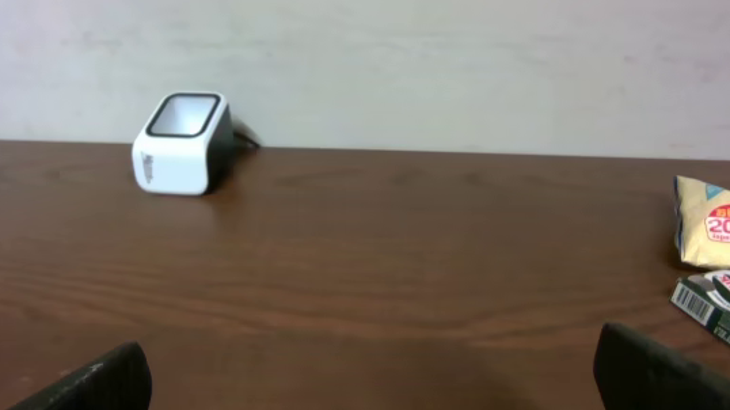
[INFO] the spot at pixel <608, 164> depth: 59 cm
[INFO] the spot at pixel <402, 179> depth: 54 cm
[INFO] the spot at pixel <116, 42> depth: 58 cm
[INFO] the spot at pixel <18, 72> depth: 61 cm
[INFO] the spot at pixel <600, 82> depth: 56 cm
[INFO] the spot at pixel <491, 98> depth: 58 cm
